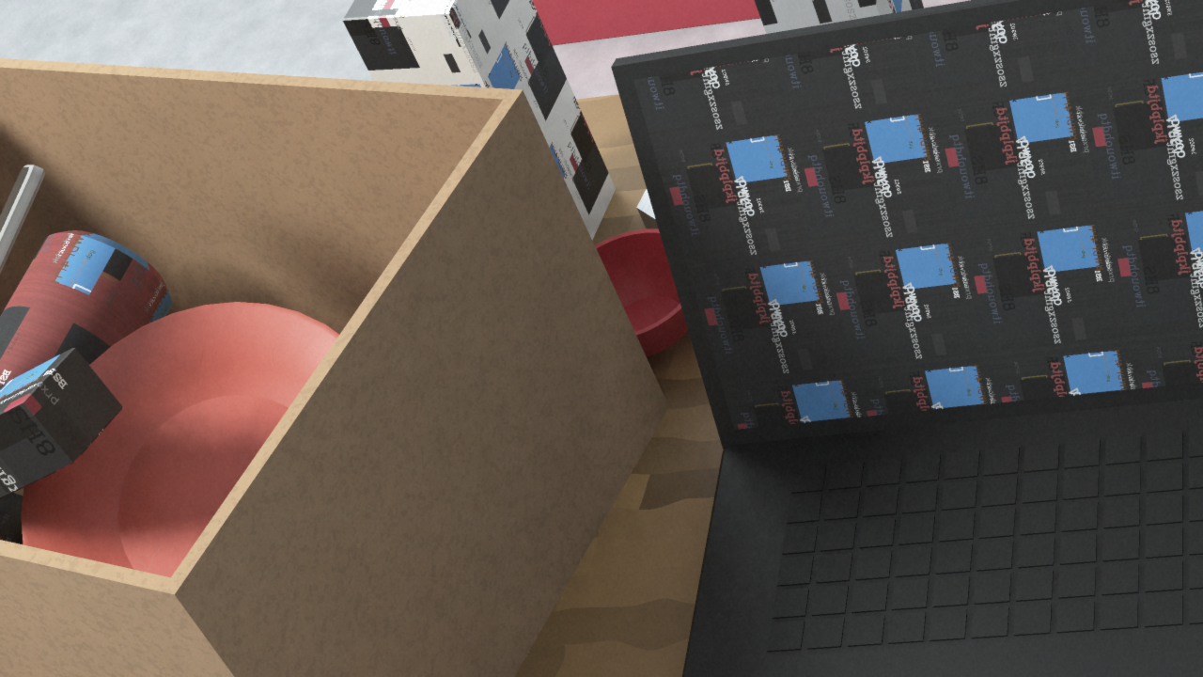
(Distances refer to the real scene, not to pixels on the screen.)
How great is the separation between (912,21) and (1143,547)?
256 mm

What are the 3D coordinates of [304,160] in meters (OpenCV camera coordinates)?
(-0.152, -0.091, 1.179)

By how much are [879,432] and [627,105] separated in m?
0.206

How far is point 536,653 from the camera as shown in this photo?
111.9 centimetres

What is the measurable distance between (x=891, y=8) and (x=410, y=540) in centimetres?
40.4

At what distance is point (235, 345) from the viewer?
116.2cm

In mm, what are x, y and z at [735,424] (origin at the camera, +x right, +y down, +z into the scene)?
(67, 43, 1150)

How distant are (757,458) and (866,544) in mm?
88

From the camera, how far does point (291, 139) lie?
1.170 meters

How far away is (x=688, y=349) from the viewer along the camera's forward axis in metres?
1.235

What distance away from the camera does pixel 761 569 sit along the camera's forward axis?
1.092 meters

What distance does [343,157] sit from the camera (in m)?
1.161

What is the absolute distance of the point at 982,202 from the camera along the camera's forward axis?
1.053 meters

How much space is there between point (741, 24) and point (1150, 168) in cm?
193.0

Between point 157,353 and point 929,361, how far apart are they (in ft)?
1.271

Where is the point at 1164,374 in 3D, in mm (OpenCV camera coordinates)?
(263, 17, 1074)

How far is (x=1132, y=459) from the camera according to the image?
3.485 ft

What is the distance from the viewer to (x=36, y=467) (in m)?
1.086
